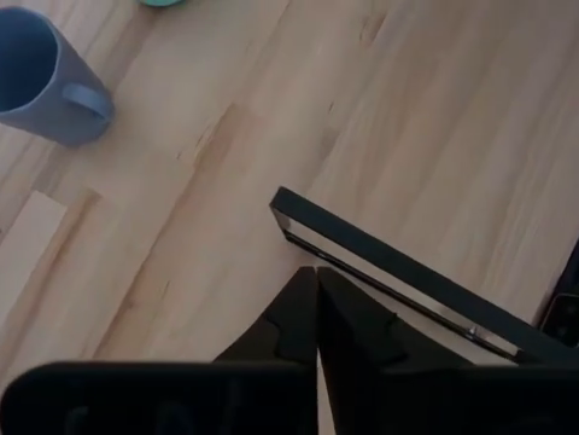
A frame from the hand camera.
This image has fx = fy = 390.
(1) left or right for the handle @ (x=77, y=92)
Solution: Left.
(2) gripper to the grey-blue mug: go left or go right?
Solution: Left.
(3) Along the approach axis only, how far from the fingertips to the handle @ (x=77, y=92)?
Solution: 21.7 centimetres.
(4) If we only count the gripper's forward direction, how far is the grey-blue mug from the fingertips?
Solution: 27.4 centimetres.
(5) Point the gripper at the grey-blue mug: going by the camera picture, up or down?
Solution: Up.
